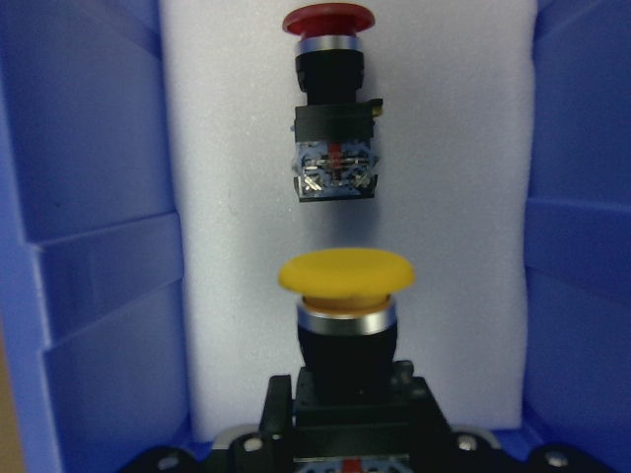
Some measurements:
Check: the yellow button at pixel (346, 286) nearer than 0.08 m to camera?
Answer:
No.
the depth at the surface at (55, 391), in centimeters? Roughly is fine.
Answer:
~13 cm.
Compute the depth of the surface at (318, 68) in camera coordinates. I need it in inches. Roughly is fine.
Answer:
~7 in.
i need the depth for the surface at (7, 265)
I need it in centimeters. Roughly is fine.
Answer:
~12 cm.
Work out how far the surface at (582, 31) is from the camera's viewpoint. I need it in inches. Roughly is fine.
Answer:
~7 in.
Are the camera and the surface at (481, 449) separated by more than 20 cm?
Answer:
No.
